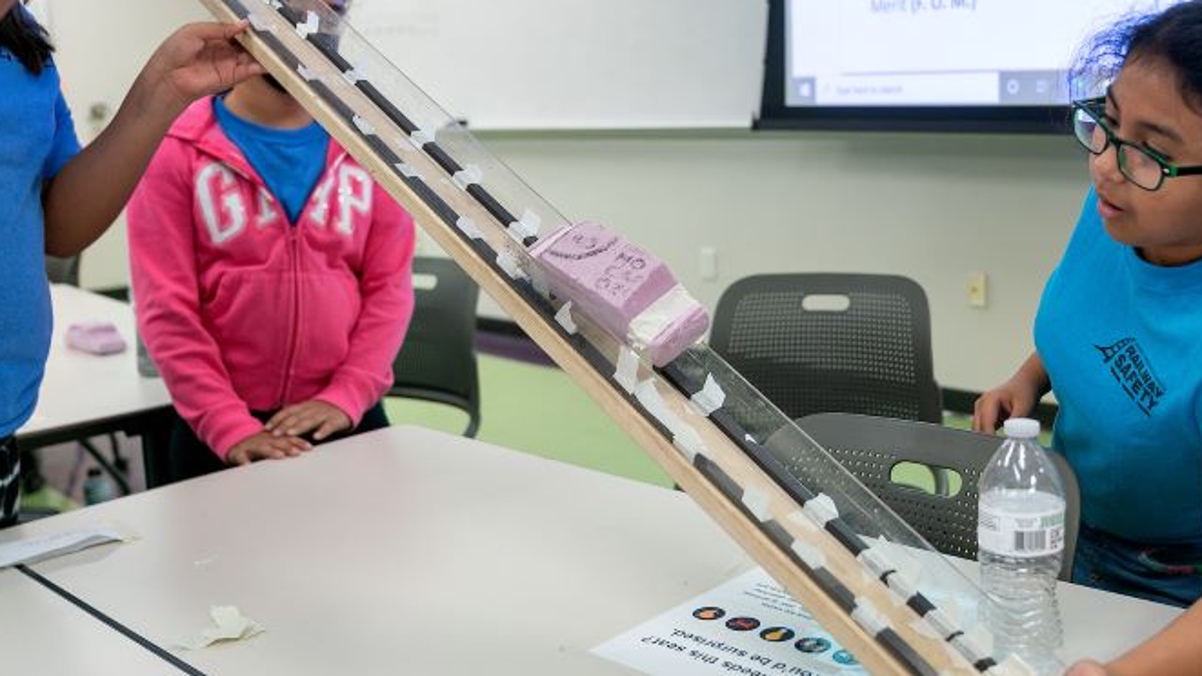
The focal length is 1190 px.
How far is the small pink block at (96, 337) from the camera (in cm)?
284.6
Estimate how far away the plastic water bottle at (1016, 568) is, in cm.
118.2
